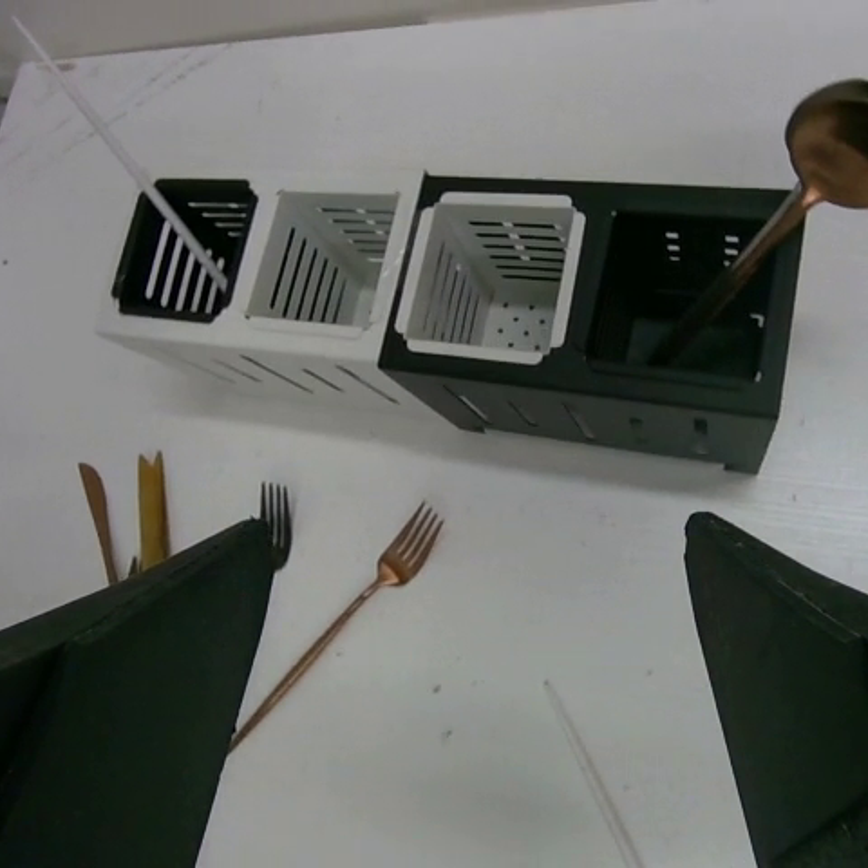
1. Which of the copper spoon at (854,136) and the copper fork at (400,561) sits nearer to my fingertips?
the copper spoon
